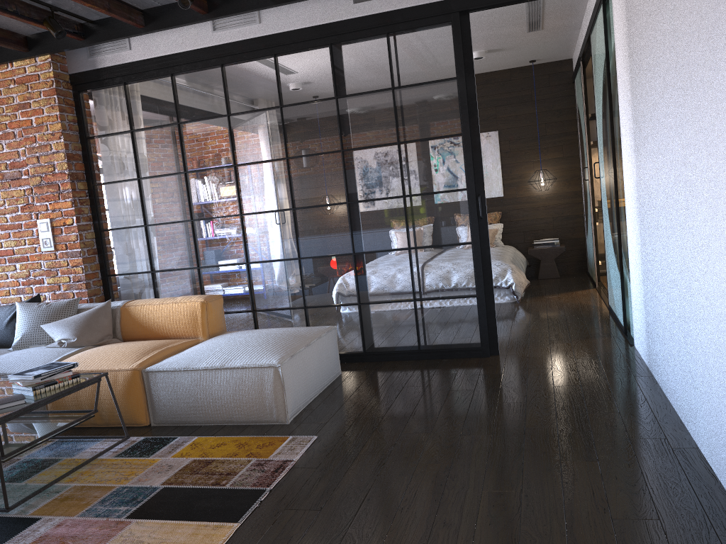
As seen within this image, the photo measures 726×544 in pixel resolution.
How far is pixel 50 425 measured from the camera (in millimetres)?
3267

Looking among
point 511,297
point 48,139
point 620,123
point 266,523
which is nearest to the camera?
point 266,523

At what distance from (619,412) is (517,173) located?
5.62m

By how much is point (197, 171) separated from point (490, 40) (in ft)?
11.5

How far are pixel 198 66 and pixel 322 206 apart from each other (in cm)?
143

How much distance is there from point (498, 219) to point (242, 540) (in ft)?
22.1

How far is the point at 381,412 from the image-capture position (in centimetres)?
350

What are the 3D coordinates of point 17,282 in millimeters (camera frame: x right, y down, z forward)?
(-2860, 57, 5203)

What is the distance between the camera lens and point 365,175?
4.52 m

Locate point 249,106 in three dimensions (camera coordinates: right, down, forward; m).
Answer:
(-0.85, -1.26, 4.68)

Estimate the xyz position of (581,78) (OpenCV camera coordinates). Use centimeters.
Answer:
(235, -212, 677)

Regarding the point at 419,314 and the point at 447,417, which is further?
the point at 419,314

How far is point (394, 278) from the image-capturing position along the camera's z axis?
4.56 meters

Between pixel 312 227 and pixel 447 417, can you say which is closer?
pixel 447 417

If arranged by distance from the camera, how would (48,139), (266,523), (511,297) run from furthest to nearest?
(511,297)
(48,139)
(266,523)

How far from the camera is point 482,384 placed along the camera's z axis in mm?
3806

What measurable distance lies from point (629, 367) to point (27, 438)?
3.37m

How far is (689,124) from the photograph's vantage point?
7.68ft

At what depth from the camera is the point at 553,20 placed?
239 inches

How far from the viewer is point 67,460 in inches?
128

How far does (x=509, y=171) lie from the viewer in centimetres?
831

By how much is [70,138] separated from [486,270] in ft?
11.2

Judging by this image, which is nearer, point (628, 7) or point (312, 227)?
point (628, 7)
